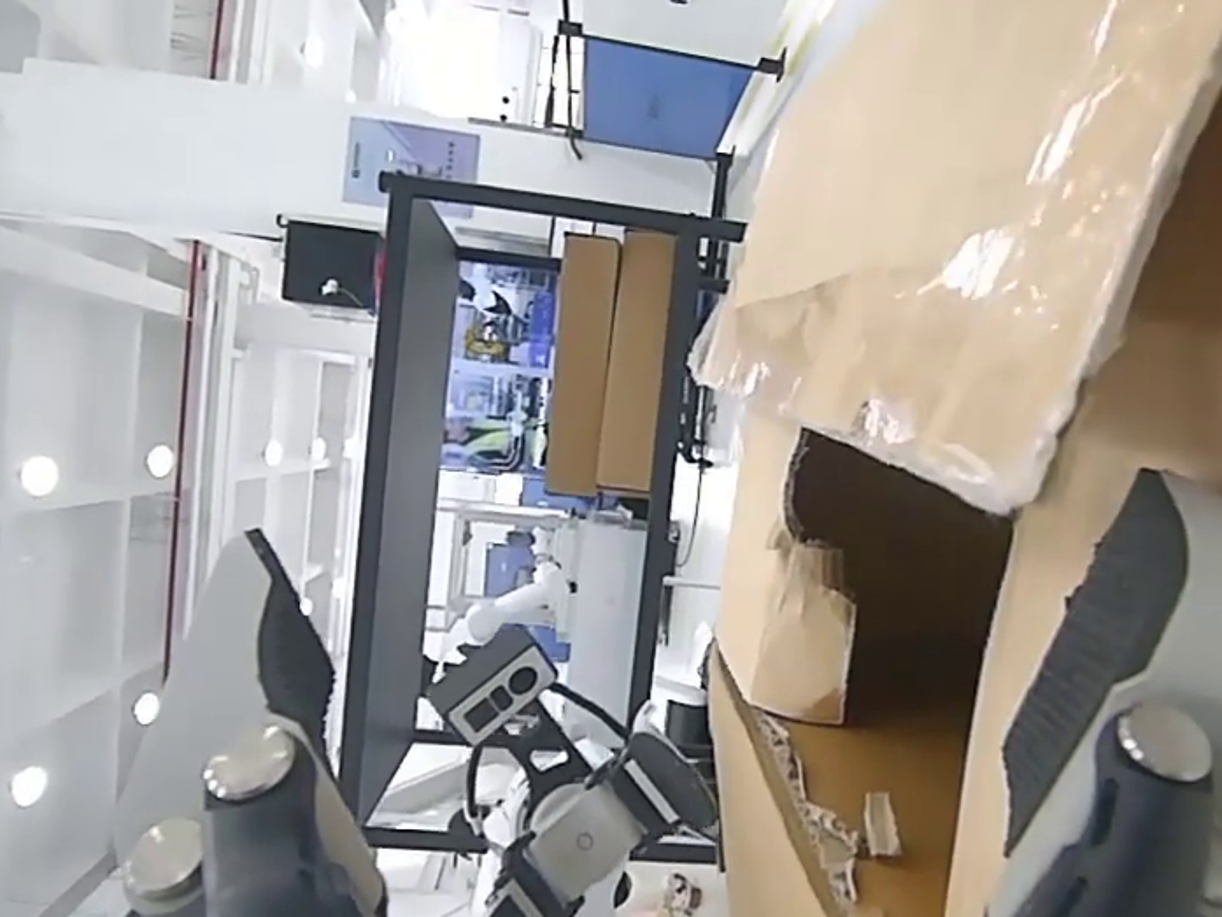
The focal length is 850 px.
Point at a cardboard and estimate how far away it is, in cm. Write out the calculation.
Position in the image: (586, 263)
Endpoints: (567, 495), (593, 235)
Span in the image = sqrt((593 - 567)**2 + (495 - 235)**2) = 261 px
True span ~ 30.1 cm
Depth = focal length * true span / span in the image = 850 * 30.1 / 261 = 98.0 cm
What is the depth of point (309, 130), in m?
4.03
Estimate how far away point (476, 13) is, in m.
5.77
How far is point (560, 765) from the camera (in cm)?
49.0
